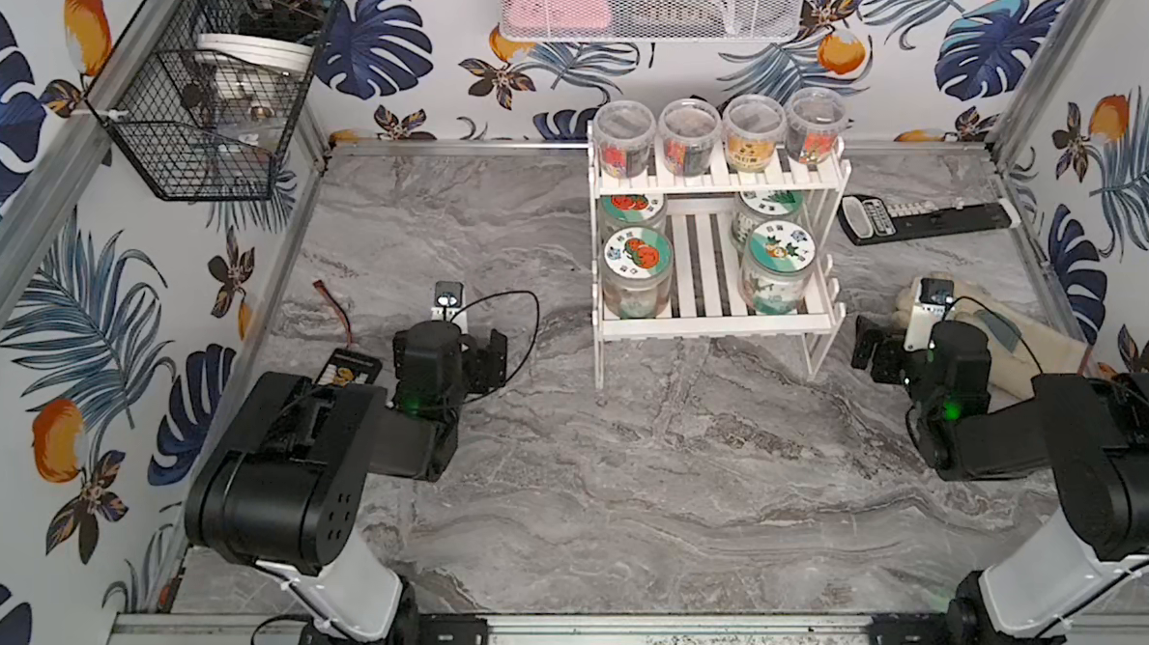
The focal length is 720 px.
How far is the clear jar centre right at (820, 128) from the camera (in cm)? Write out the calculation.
True span ≈ 9.5 cm
Endpoints: (820, 86), (820, 170)
Apparent span = 170 - 86 = 84 px
Depth = focal length · true span / apparent span = 720 · 9.5 / 84 = 81.4 cm
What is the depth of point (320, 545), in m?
0.463
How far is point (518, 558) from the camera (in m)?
0.829
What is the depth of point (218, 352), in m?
0.997
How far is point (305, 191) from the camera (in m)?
1.246
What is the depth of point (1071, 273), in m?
1.109
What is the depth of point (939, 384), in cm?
76.6
